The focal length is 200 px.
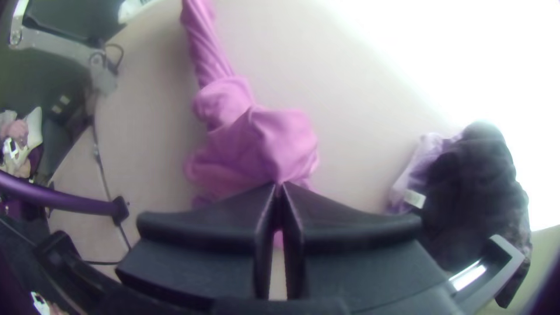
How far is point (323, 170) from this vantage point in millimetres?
307

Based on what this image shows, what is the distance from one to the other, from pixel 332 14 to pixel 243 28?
0.235 meters

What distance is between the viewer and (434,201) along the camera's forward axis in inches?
7.35

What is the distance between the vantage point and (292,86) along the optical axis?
36.4 centimetres

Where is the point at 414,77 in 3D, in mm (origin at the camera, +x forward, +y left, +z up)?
(378, -311, 130)

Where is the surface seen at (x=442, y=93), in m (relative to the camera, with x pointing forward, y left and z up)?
(0.366, -0.397, 0.100)

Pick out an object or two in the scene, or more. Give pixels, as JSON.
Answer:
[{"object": "t-shirt", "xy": [256, 146]}]

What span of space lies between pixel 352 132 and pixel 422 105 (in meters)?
0.194

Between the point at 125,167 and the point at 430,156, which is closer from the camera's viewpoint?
the point at 430,156

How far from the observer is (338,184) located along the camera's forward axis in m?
0.298

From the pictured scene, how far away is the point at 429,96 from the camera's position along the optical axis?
361 millimetres

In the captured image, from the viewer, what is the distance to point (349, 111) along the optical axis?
1.131ft

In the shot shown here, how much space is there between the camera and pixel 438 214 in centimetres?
17.8

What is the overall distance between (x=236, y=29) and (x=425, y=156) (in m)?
0.469

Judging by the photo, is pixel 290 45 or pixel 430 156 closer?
pixel 430 156

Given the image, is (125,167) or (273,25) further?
(273,25)

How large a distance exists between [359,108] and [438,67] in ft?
1.045

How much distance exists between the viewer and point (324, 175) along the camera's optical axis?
30.4 centimetres
